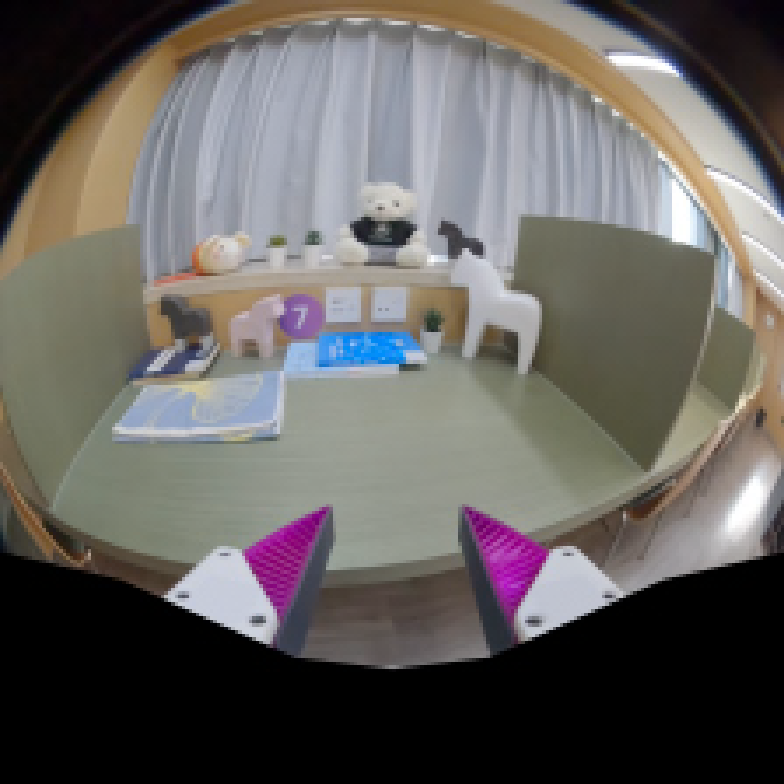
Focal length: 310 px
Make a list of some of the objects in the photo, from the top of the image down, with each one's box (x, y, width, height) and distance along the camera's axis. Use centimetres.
1. white teddy bear: [336, 182, 94, 88]; 67.3 cm
2. black horse figurine: [438, 220, 45, 39]; 76.5 cm
3. small potted plant: [301, 231, 21, 39]; 72.6 cm
4. orange white plush toy: [192, 231, 60, 45]; 64.5 cm
5. small potted plant: [266, 234, 21, 36]; 74.8 cm
6. white horse figurine: [452, 252, 90, 122]; 67.1 cm
7. white wall socket: [371, 287, 35, 35]; 75.3 cm
8. white wall socket: [326, 287, 34, 35]; 73.0 cm
9. purple round sign: [280, 294, 46, 46]; 73.0 cm
10. pink horse figurine: [228, 294, 56, 63]; 64.1 cm
11. black horse figurine: [161, 294, 53, 60]; 60.2 cm
12. small potted plant: [420, 308, 24, 46]; 74.7 cm
13. blue book: [318, 332, 109, 36]; 69.3 cm
14. dark blue book: [130, 343, 90, 42]; 56.8 cm
15. blue book: [284, 343, 115, 35]; 66.3 cm
16. blue book: [112, 371, 172, 70]; 48.6 cm

